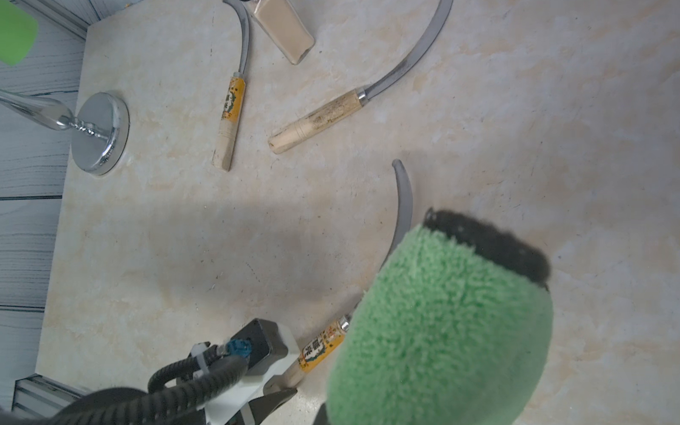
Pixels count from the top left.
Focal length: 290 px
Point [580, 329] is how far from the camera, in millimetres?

220

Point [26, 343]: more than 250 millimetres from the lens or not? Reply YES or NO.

YES.

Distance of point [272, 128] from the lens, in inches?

16.3

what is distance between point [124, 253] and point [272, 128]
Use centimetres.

34.9

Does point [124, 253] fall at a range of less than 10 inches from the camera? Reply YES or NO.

NO.

